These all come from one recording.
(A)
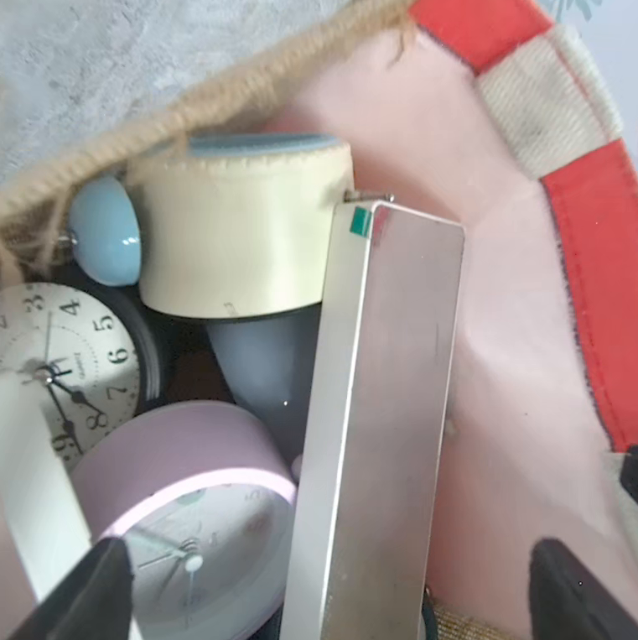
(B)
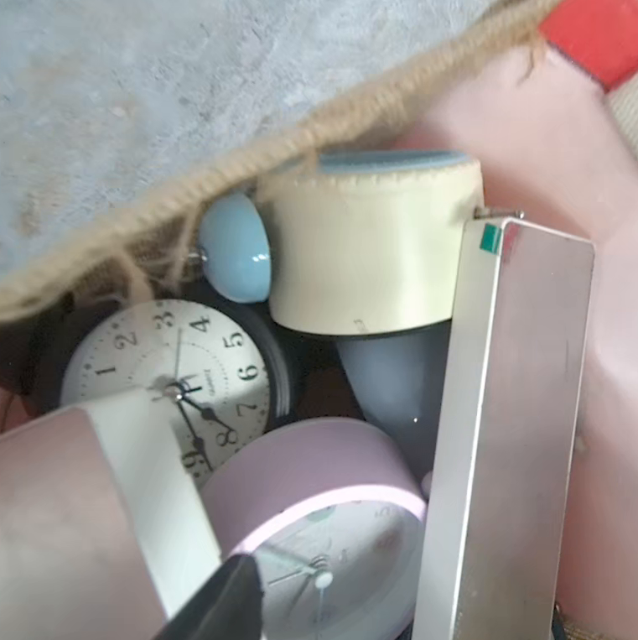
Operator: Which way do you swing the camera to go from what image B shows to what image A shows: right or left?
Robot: right
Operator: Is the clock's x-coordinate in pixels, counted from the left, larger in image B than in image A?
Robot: yes
